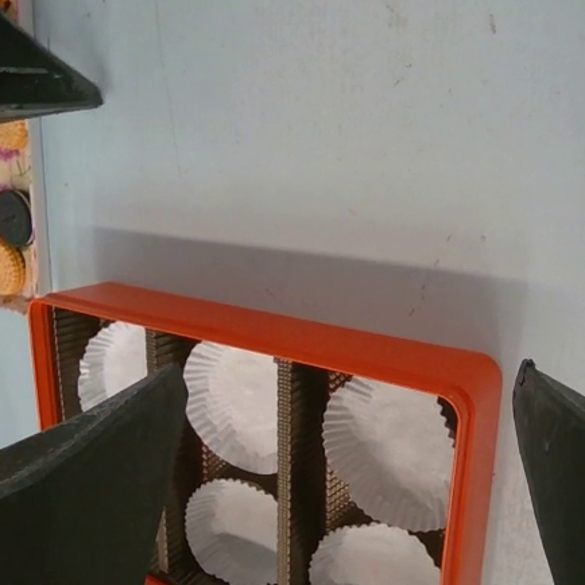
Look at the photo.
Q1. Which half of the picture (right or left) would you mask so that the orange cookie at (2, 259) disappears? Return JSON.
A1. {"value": "left"}

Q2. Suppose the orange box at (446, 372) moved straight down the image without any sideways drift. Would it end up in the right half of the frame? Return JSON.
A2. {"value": "yes"}

